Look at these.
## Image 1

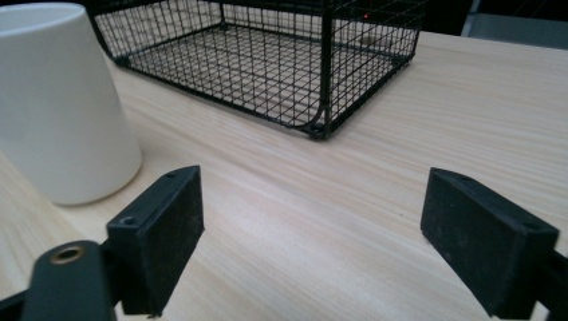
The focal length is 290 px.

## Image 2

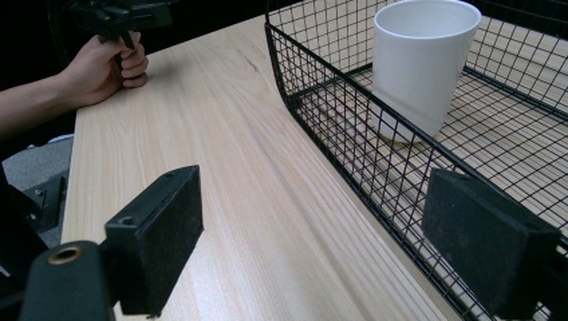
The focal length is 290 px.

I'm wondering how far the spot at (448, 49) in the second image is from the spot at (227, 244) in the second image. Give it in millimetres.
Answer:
~217 millimetres
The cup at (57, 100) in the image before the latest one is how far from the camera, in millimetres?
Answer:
Its depth is about 144 millimetres.
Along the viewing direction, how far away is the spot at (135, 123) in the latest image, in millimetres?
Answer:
I'd say 382 millimetres.
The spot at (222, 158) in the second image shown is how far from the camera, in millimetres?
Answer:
308 millimetres.
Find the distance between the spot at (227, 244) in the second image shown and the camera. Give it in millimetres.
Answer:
Looks like 238 millimetres.
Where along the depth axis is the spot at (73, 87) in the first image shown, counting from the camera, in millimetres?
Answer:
About 146 millimetres.
